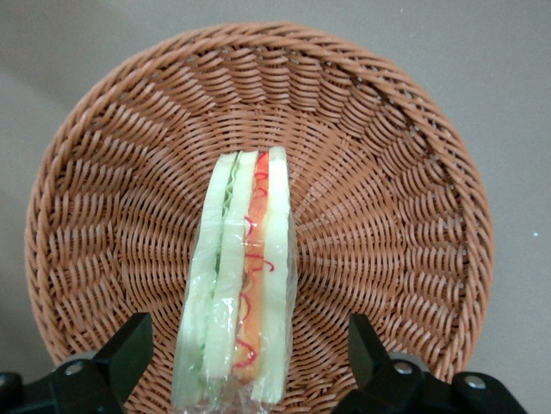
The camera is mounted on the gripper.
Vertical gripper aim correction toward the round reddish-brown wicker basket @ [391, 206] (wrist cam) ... up
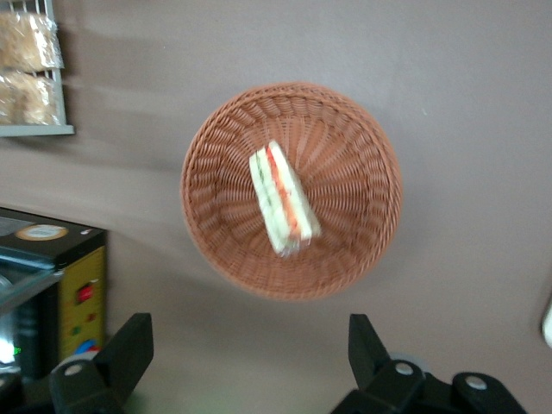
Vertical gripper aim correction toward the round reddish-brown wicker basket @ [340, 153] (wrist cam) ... up
